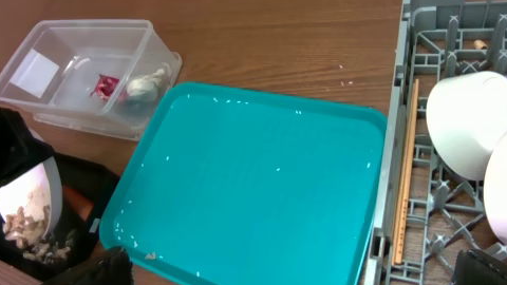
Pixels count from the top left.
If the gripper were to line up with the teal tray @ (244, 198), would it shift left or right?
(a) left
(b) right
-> a
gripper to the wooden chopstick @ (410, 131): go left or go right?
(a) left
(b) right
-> b
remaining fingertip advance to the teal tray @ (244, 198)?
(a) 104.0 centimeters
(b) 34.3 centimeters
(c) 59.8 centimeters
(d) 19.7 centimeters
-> b
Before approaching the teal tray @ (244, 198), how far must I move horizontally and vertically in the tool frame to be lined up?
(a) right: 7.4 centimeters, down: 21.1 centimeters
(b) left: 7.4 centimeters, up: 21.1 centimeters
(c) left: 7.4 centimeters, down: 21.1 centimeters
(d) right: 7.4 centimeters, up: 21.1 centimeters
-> c
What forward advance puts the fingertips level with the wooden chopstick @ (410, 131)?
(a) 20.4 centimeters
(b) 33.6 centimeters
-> b
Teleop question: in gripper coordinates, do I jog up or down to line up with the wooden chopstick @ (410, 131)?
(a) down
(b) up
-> a
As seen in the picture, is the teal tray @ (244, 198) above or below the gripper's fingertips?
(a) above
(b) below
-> a
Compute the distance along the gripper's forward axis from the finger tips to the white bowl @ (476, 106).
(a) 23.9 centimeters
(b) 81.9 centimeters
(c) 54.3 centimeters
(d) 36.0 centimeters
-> a
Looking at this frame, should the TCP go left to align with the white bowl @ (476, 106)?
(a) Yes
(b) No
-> b
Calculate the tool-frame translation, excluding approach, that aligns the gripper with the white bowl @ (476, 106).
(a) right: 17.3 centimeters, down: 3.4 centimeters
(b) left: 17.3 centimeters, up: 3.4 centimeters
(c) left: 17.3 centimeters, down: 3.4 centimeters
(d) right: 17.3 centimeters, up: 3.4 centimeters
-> a
